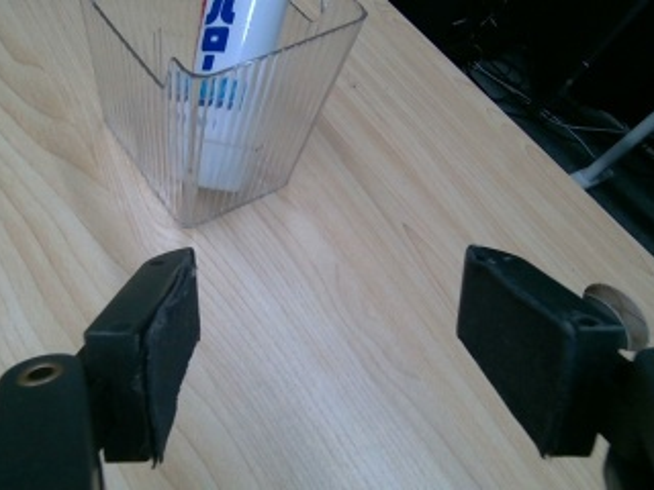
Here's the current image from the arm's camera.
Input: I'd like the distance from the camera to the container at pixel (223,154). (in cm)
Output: approximately 20.7 centimetres
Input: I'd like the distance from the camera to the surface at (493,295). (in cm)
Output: approximately 8.7 centimetres
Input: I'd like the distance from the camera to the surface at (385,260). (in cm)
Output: approximately 27.7 centimetres
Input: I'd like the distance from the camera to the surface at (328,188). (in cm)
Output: approximately 29.4 centimetres
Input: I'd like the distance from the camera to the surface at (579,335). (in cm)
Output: approximately 6.7 centimetres
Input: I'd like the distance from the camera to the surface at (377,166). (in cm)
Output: approximately 32.0 centimetres
